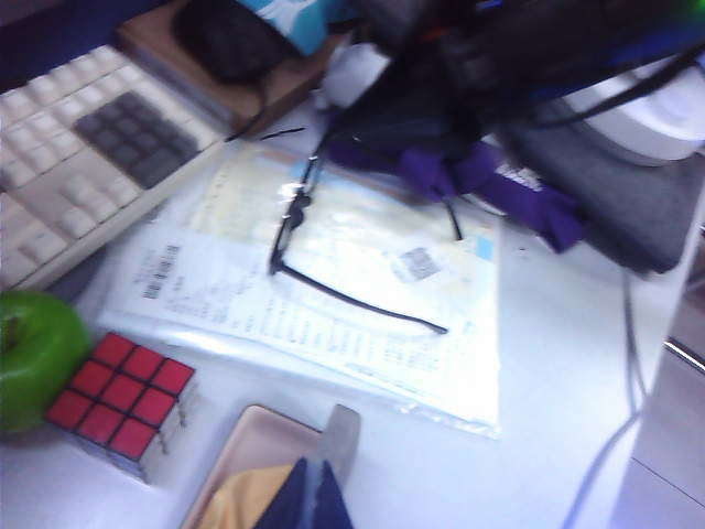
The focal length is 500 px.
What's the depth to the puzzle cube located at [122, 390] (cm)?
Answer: 28.0 centimetres
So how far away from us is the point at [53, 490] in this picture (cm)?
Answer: 29.3 centimetres
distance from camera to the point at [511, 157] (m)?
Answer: 0.481 metres
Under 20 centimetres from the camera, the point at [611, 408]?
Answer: no
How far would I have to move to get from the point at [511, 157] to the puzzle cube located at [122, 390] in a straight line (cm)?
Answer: 38.4 centimetres
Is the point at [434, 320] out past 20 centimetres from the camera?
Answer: yes
